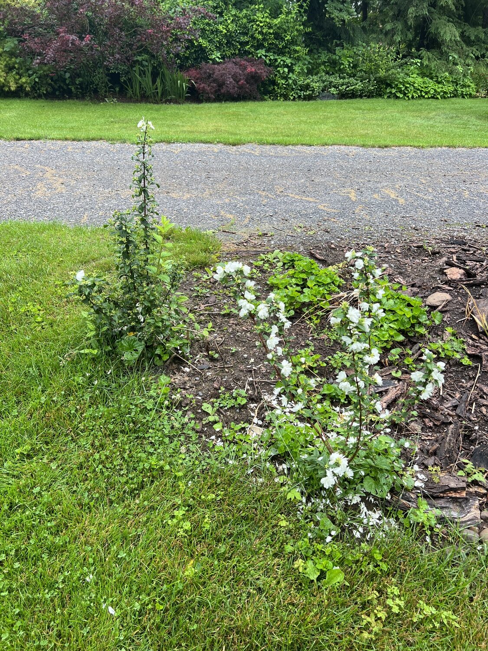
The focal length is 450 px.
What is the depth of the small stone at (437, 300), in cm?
278.3
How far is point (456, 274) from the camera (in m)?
3.00
